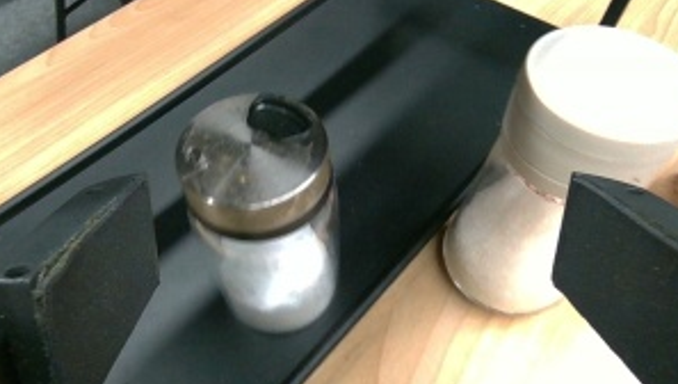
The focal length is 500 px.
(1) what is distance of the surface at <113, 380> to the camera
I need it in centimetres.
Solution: 23.6
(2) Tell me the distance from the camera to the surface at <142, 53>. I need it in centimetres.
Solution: 39.6
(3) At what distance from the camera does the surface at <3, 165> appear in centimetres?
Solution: 31.9
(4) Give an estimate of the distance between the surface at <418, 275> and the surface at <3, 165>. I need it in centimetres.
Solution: 28.0
